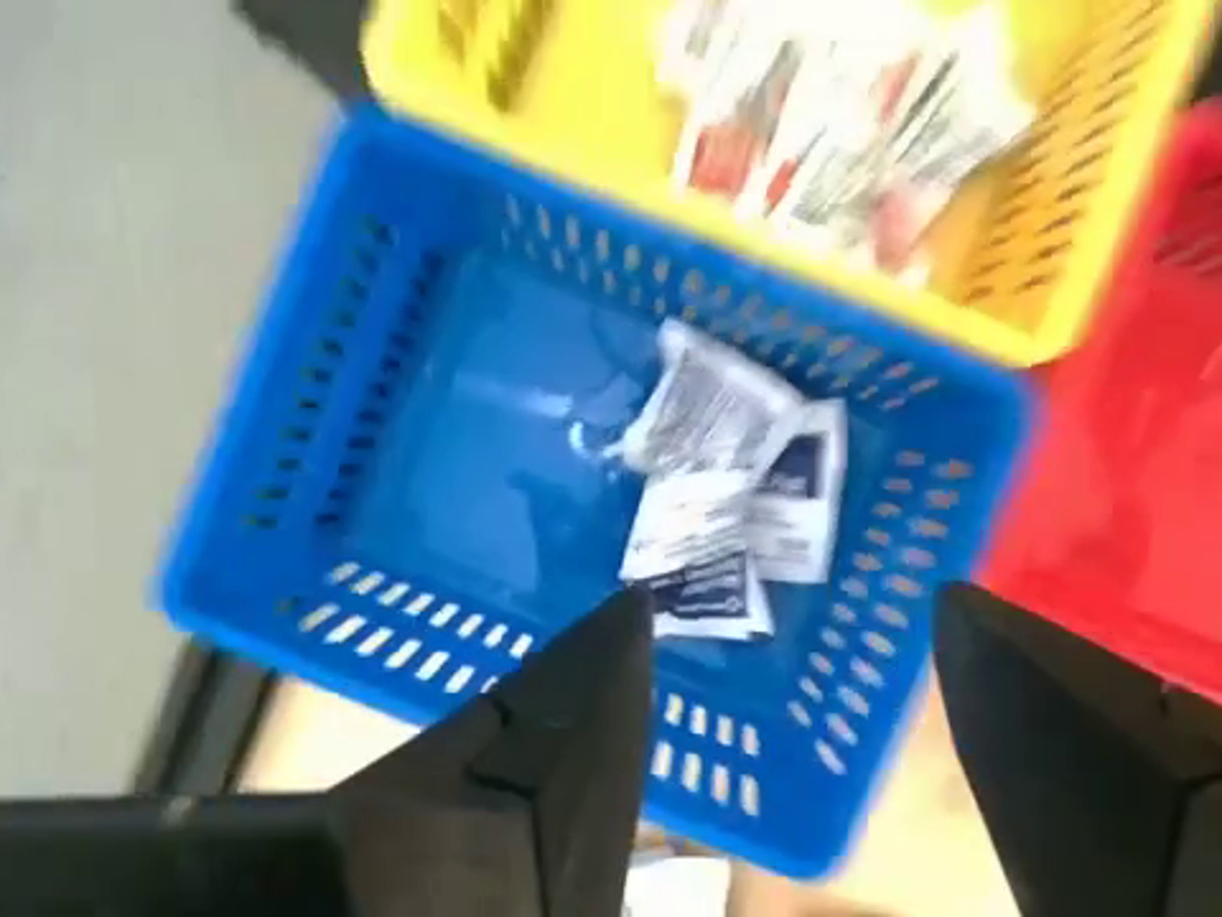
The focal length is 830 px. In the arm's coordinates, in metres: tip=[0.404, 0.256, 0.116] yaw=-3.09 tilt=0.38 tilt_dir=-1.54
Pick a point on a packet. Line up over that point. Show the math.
Packet: pixel (798, 492)
Going straight down, the gripper lands at: (751, 554)
Offset right in the picture ≈ 0.012 m
Offset up in the picture ≈ 0.015 m
Picture right, in the arm's axes = (cos(yaw), sin(yaw)) = (cos(-3.09), sin(-3.09)) = (-0.999, -0.052)
Picture up, in the arm's axes = (-sin(yaw), cos(yaw)) = (0.052, -0.999)
Move = offset right * picture right + offset up * picture up = 0.012 * (-0.999, -0.052) + 0.015 * (0.052, -0.999) = (-0.011, -0.016) m
Target = tip + move = (0.404, 0.256) + (-0.011, -0.016) = (0.393, 0.240) m
Distance to move = sqrt((-0.011)^2 + (-0.016)^2) = 0.019 m
Lined up to begin with (within 0.02 m)? 0.019 < 0.02, so yes
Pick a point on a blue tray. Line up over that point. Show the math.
Blue tray: pixel (408, 513)
Going straight down, the gripper lands at: (751, 554)
Offset right in the picture ≈ -0.089 m
Offset up in the picture ≈ 0.011 m
Picture right, in the arm's axes = (cos(yaw), sin(yaw)) = (cos(-3.09), sin(-3.09)) = (-0.999, -0.052)
Picture up, in the arm's axes = (-sin(yaw), cos(yaw)) = (0.052, -0.999)
Move = offset right * picture right + offset up * picture up = -0.089 * (-0.999, -0.052) + 0.011 * (0.052, -0.999) = (0.089, -0.006) m
Target = tip + move = (0.404, 0.256) + (0.089, -0.006) = (0.493, 0.250) m
Distance to move = sqrt(0.089^2 + (-0.006)^2) = 0.089 m
Lined up to begin with (within 0.02 m)? 0.089 >= 0.02, so no
